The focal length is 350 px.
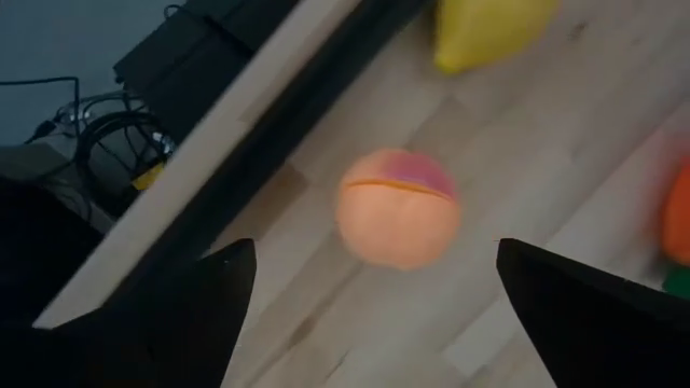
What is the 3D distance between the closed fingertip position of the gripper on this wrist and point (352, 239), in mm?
37

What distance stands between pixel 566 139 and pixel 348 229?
0.12m

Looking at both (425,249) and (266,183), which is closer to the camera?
(425,249)

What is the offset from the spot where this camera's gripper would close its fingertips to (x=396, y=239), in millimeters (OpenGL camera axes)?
(9, 2, -30)

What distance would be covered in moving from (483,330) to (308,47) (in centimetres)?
17.0

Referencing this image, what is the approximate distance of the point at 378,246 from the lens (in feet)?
0.47

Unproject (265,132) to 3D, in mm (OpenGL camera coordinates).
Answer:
(-35, 28, -151)

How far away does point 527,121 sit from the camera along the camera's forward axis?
0.17 metres

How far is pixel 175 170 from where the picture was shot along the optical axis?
16.1cm

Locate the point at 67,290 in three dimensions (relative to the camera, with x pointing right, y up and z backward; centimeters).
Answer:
(-13.7, -4.6, -17.0)

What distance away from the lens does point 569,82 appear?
172mm

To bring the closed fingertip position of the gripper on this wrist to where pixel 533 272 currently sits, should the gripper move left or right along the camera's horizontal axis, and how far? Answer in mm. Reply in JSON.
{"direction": "right", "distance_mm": 38}

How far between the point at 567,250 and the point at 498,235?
0.04 m

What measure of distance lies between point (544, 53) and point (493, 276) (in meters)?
0.12

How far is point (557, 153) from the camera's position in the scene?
0.581 ft

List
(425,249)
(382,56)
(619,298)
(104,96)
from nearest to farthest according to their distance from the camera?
1. (619,298)
2. (425,249)
3. (382,56)
4. (104,96)

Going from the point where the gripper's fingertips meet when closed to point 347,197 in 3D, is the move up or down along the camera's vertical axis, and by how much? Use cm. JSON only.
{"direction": "up", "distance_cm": 1.9}

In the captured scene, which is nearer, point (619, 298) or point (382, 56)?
point (619, 298)

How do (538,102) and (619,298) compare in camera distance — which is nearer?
(619,298)

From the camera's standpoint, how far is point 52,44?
0.88m

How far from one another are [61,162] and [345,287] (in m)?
1.00

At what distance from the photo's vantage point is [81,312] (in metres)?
0.16

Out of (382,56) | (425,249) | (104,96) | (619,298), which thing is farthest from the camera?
(104,96)

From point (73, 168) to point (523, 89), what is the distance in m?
1.03

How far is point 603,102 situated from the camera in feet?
0.57

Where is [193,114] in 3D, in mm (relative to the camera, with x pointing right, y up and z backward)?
(-208, 112, -472)

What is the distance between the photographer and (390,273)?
7.18 inches
